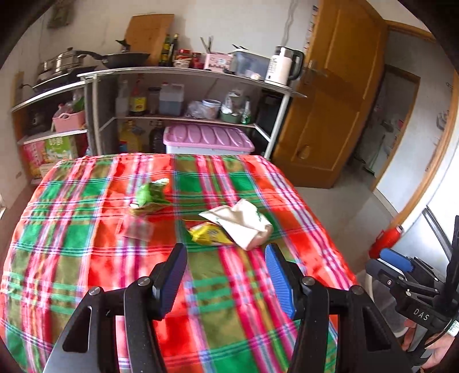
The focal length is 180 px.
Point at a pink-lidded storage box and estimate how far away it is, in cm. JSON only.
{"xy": [206, 138], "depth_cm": 99.0}
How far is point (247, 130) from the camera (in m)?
1.303
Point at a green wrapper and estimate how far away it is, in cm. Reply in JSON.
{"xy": [149, 195], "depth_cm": 22.6}
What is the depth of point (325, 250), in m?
0.267
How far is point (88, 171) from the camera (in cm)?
28.2
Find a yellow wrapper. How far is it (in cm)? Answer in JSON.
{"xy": [209, 234], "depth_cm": 21.8}
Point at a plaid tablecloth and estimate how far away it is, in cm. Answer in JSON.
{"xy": [86, 258], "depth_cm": 16.4}
